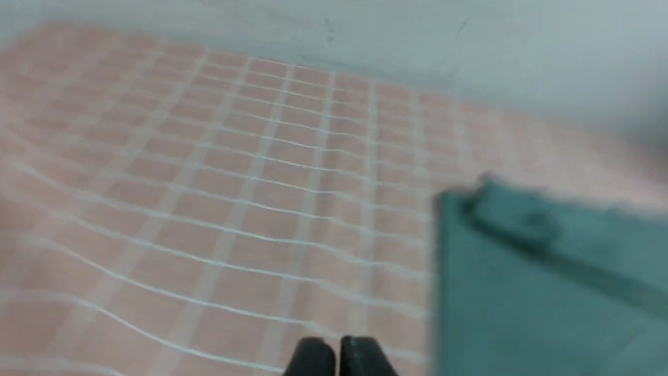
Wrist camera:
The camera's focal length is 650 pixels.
Q1. If I'm looking through this camera, how far away is point (654, 192)?
A1. ~67.9 cm

Q2. What distance separates point (287, 75) from point (530, 334)?
A2. ~40.7 cm

Q3. Please compute the straight-line distance between point (654, 192) and point (342, 107).
A3. ~33.5 cm

Q4. Who's farther from the camera here, point (530, 334) or point (287, 75)?
A4. point (287, 75)

